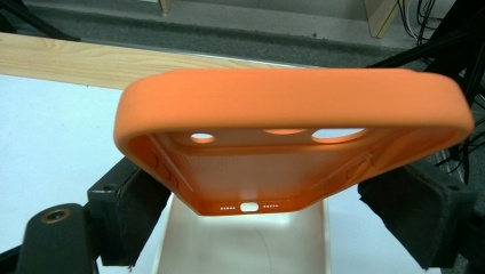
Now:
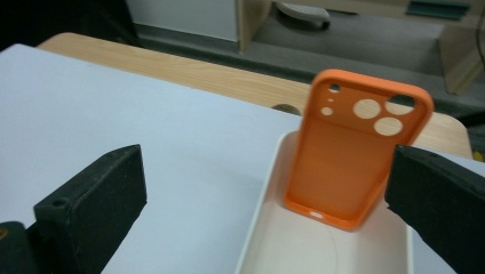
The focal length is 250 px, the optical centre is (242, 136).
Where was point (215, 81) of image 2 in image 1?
[119, 69]
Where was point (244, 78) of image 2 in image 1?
[153, 60]
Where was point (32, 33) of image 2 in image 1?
out of view
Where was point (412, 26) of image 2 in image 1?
out of view
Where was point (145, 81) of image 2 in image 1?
[22, 83]
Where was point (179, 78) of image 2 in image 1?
[71, 71]
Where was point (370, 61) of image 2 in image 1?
[300, 11]
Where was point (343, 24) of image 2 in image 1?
out of view
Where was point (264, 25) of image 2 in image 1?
out of view
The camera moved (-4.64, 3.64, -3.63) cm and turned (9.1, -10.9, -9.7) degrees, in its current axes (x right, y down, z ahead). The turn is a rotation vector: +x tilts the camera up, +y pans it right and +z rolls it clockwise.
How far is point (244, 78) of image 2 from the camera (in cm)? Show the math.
Match in image 1: (153, 60)
Lens distortion: small
Corrected for the turn = (153, 60) rotated by (-9.1, 10.9, 9.7) degrees = (215, 95)
Shift in x = 215 - 244 = -29 px
Pixels from centre = 215 - 242 = -27 px
Depth = (focal length * move right - pixels from centre * move ahead) / shift = (250 * (-4.64) - (-27) * (-3.63)) / (-29) = (-1160 - 98.01) / (-29) = -1258.01 / (-29) = 43.4 cm
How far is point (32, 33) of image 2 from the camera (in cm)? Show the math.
Match in image 1: out of view, so can't triangulate
Estimated depth ≈ 109.6 cm
